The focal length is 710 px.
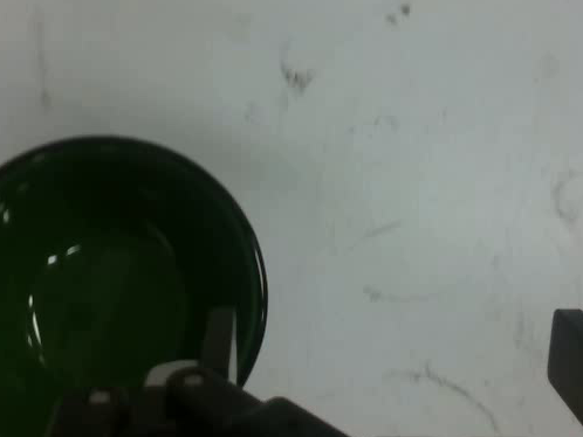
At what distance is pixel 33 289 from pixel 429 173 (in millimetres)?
230

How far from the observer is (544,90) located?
0.442 m

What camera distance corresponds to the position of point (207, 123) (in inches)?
16.06

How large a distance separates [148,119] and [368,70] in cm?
13.6

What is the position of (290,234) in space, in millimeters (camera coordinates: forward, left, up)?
(400, 0, -9)

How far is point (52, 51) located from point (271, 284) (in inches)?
7.26

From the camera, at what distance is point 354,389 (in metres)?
0.384

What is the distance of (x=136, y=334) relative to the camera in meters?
0.370

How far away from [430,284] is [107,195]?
184 millimetres

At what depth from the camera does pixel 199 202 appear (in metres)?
0.356

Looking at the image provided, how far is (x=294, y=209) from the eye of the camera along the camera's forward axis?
0.403 m

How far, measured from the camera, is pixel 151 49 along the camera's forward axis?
0.413 meters

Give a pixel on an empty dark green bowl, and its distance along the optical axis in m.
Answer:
(87, 293), 0.371 m

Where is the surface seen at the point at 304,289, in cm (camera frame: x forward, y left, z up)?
(39.3, -0.7, -3.9)

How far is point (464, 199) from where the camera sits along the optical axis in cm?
41.8
